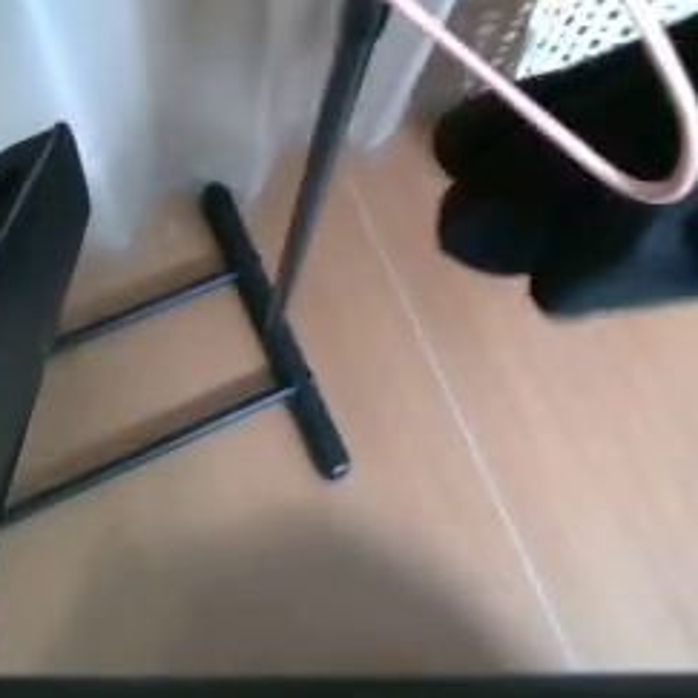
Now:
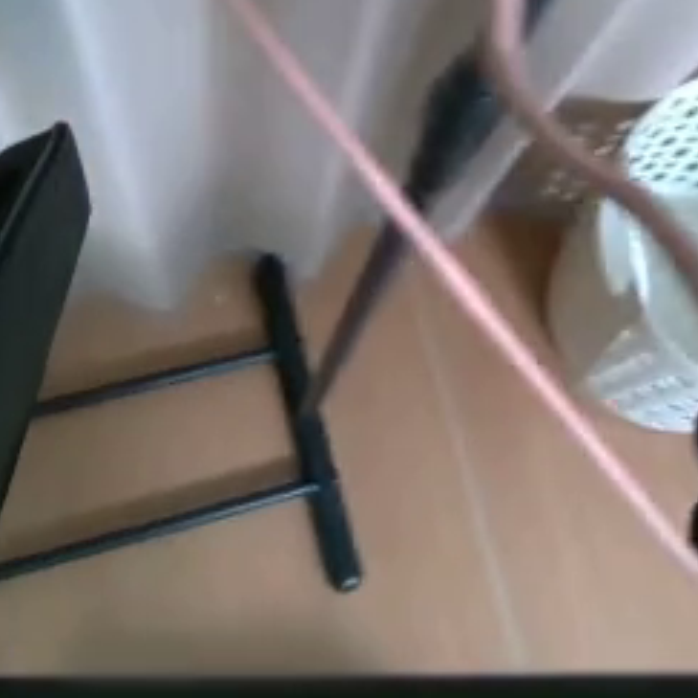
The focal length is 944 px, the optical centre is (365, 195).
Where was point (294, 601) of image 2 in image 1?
[291, 495]
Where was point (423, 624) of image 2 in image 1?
[412, 495]
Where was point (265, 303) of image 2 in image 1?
[216, 230]
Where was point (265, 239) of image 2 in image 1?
[208, 168]
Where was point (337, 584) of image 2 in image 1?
[328, 473]
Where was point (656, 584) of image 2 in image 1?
[617, 425]
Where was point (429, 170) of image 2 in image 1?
[358, 25]
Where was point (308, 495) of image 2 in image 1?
[287, 397]
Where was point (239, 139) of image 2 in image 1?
[171, 65]
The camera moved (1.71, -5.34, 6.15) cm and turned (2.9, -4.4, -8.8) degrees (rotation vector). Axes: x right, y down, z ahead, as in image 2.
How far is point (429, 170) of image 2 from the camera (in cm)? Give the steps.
In image 1: (358, 25)
Lens distortion: small
Without the rotation = (358, 25) rotated by (-2.9, 4.4, 8.8) degrees = (452, 80)
Parallax in y = 80 - 170 = -90 px
Pixels from centre = 80 - 195 = -115 px
Depth = (focal length * move down - pixels from centre * move ahead) / parallax = (944 * (-5.34) - (-115) * 6.15) / (-90) = (-5040.96 - (-707.25)) / (-90) = -4333.71 / (-90) = 48.2 cm
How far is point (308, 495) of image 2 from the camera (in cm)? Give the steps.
In image 1: (287, 397)
Lens distortion: small
Without the rotation = (287, 397) rotated by (-2.9, 4.4, 8.8) degrees = (325, 437)
Parallax in y = 437 - 495 = -58 px
Pixels from centre = 437 - 195 = 242 px
Depth = (focal length * move down - pixels from centre * move ahead) / parallax = (944 * (-5.34) - 242 * 6.15) / (-58) = (-5040.96 - 1488.3) / (-58) = -6529.26 / (-58) = 112.6 cm
